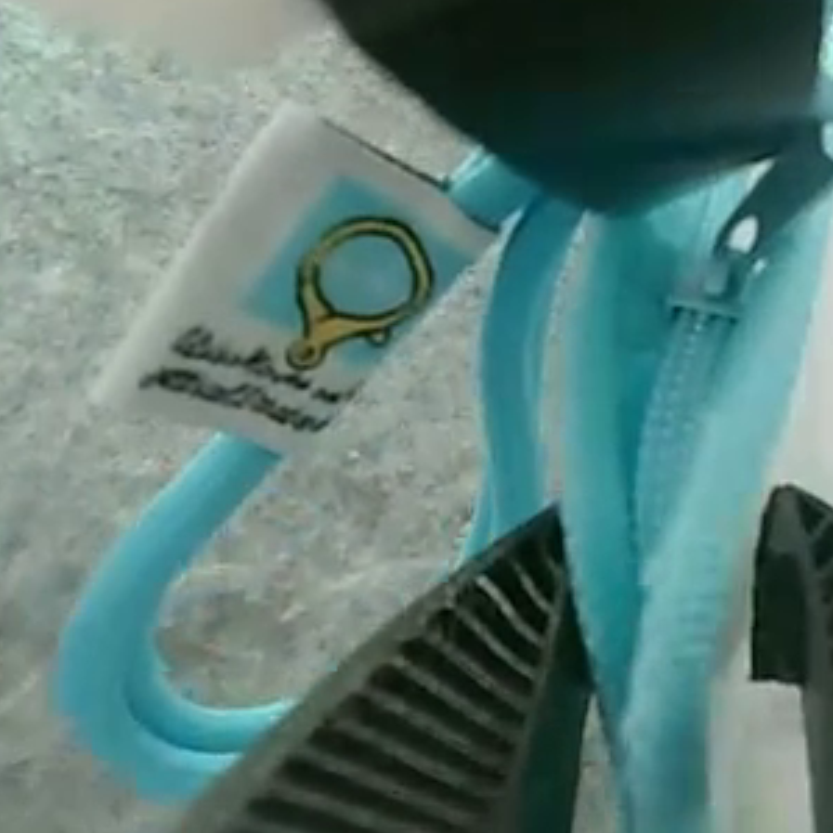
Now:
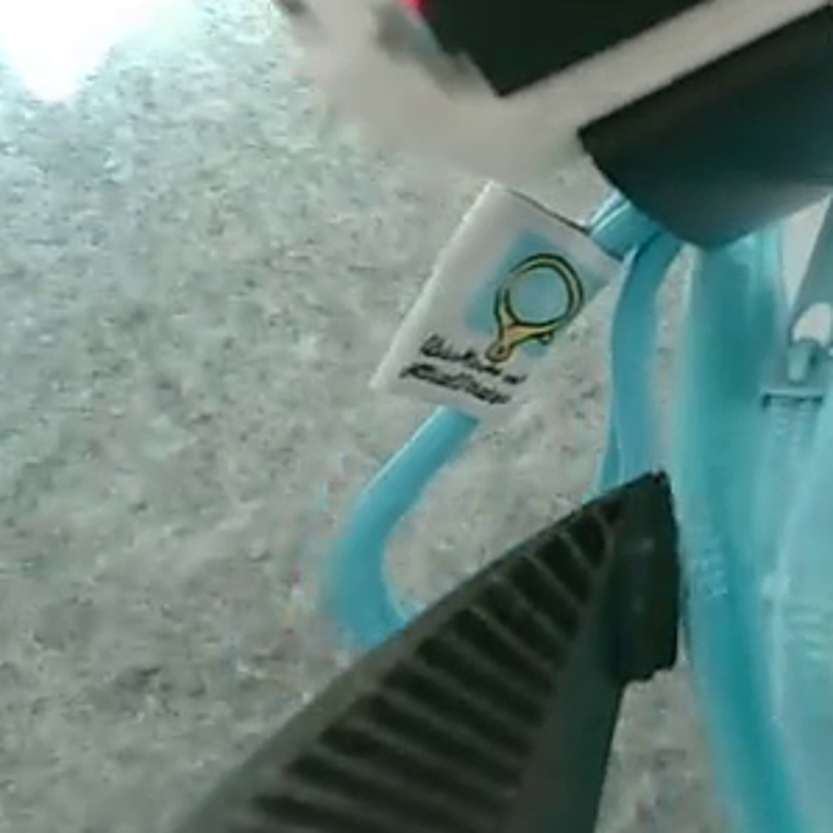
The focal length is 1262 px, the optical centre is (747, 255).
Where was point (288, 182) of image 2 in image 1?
[37, 91]
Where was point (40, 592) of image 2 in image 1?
out of view
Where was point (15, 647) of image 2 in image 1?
out of view
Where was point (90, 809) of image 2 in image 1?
out of view
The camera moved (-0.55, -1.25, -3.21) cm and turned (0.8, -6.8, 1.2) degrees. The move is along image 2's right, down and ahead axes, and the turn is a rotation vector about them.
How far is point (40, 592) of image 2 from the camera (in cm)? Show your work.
Match in image 1: out of view, so can't triangulate
Estimated depth ≈ 28.4 cm
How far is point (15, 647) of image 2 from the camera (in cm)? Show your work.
Match in image 1: out of view, so can't triangulate
Estimated depth ≈ 27.5 cm
